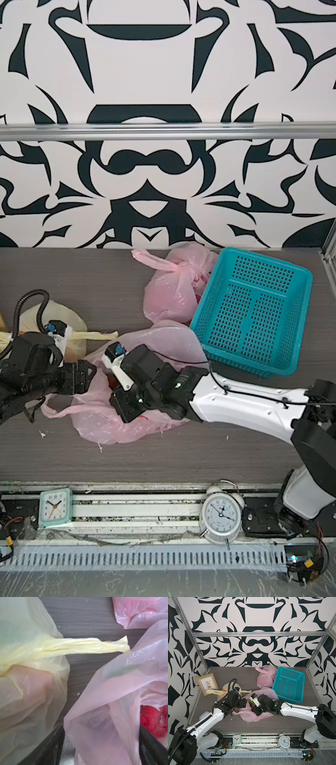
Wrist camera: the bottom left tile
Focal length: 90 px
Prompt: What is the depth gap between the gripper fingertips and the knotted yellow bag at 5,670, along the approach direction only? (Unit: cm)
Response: 2

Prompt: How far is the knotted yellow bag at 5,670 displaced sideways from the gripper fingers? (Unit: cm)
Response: 9 to the left

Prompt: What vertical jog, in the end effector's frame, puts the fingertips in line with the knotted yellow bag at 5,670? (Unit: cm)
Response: 5 up

